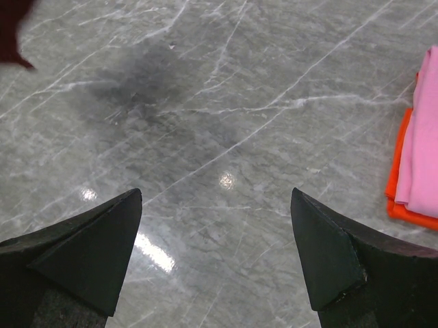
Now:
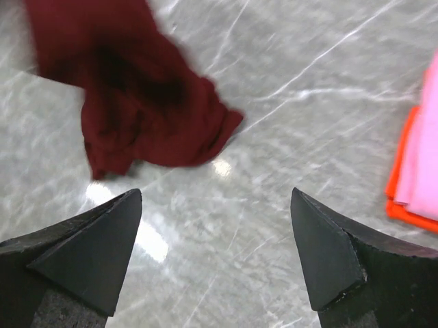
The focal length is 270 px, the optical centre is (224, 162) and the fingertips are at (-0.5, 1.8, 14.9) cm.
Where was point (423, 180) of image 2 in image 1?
[420, 178]
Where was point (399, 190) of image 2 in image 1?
[398, 190]
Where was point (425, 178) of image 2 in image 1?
[422, 177]
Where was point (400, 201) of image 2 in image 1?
[399, 201]
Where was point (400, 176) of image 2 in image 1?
[398, 176]
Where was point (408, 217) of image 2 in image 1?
[409, 216]
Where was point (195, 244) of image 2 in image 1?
[201, 253]
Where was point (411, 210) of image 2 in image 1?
[411, 208]
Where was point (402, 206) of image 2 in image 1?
[403, 206]
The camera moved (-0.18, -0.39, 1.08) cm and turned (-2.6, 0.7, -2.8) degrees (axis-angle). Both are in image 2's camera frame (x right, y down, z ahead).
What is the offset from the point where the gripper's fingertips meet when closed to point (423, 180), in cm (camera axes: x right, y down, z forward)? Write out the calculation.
Match in image 1: (420, 178)
Lens distortion: small
With the camera's turn undone = (420, 178) rotated by (2.6, -0.7, 2.8) degrees = (414, 175)
Shift in x = 414 - 423 = -9 px, too small to triangulate
Depth ~ 28.7 cm
Right of the camera ~ 21.5 cm
Down from the camera ~ 1.9 cm
From the fingertips = (right, down, depth) - fingertips = (21.5, 1.9, 28.7) - (-0.5, 1.8, 14.9) = (22.0, 0.1, 13.8) cm
Would closing now pinch that exact spot? no
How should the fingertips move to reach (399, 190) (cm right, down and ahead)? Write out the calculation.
Match in image 1: (398, 190)
Lens distortion: small
With the camera's turn undone = (398, 190) rotated by (2.6, -0.7, 2.8) degrees = (391, 186)
Shift in x = 391 - 399 = -8 px, too small to triangulate
Depth ~ 30.5 cm
Right of the camera ~ 20.0 cm
Down from the camera ~ 3.2 cm
From the fingertips = (right, down, depth) - fingertips = (20.0, 3.2, 30.5) - (-0.5, 1.8, 14.9) = (20.5, 1.4, 15.6) cm
Would closing now pinch that exact spot? no
